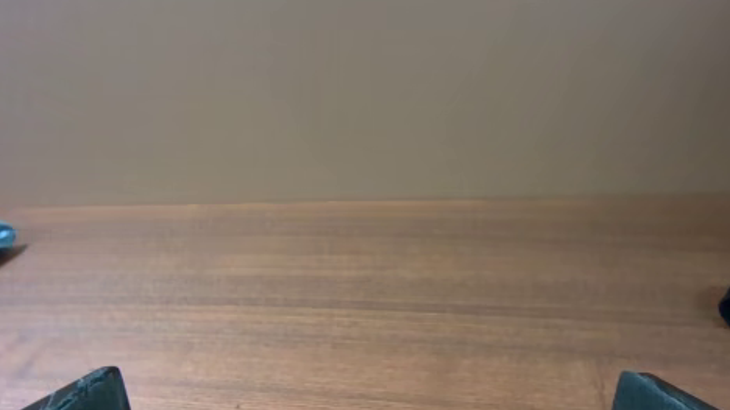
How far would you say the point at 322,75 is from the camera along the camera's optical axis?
0.58 meters

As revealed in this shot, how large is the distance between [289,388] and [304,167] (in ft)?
1.09

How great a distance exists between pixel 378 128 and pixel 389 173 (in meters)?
0.06

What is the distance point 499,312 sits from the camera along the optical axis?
40.9cm

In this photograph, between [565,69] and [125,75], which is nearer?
[565,69]

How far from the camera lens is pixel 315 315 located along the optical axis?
433 millimetres

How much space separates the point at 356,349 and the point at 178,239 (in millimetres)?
305

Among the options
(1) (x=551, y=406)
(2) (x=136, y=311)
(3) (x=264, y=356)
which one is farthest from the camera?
(2) (x=136, y=311)

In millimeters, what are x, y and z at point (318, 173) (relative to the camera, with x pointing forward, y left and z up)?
(641, 57, 39)

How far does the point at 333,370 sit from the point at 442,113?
1.063ft

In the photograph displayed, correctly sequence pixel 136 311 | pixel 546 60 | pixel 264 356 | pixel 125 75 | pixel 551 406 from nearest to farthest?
pixel 551 406
pixel 264 356
pixel 136 311
pixel 546 60
pixel 125 75

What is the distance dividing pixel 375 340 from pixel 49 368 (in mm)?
263

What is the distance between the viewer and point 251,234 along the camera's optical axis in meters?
0.59

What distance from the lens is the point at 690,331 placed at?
1.188 feet

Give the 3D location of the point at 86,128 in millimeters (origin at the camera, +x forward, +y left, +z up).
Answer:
(674, 365, 100)

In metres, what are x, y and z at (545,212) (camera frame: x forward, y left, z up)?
(0.555, -0.200, -0.009)

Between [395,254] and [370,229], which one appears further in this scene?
[370,229]

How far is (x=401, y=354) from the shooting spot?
14.89 inches

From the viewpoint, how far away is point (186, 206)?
0.69 metres

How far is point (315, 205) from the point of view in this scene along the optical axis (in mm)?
641

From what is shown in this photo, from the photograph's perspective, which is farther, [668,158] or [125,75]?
[125,75]

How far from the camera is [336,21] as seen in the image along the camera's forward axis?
54.9 centimetres

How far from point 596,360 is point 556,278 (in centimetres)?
10.5
